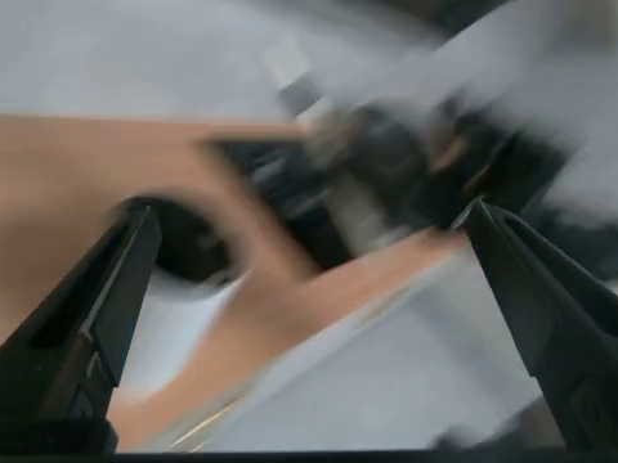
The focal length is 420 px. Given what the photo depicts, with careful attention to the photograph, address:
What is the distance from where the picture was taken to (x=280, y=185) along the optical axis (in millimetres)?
1056

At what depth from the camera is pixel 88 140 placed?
2.469ft

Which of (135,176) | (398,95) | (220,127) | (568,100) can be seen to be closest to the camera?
(135,176)

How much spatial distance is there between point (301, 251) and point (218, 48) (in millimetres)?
476

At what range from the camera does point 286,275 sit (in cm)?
82.7

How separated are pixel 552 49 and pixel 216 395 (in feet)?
6.462

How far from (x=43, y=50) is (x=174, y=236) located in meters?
0.478

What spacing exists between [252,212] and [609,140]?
1.599 metres

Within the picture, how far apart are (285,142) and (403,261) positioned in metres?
0.483

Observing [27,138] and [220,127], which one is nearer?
[27,138]

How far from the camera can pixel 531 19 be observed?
1.638 meters

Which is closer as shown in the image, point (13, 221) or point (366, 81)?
point (13, 221)

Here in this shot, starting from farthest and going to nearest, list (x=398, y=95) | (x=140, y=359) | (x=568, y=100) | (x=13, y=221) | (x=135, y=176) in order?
(x=568, y=100) → (x=398, y=95) → (x=135, y=176) → (x=13, y=221) → (x=140, y=359)

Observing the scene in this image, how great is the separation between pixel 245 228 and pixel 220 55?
15.53 inches

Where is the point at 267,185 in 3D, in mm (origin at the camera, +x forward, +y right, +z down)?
(1018, -103, -110)

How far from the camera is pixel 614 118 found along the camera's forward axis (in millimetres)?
1730

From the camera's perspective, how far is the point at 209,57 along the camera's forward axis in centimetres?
90.7

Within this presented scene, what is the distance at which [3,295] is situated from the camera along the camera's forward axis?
18.48 inches

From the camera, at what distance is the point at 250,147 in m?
1.098

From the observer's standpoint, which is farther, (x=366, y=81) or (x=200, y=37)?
(x=366, y=81)

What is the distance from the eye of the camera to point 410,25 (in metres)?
1.073

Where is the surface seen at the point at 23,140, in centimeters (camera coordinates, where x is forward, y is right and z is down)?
(65.6, -46.4, -14.8)

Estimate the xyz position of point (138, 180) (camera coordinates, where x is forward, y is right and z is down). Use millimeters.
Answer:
(759, -315, -94)
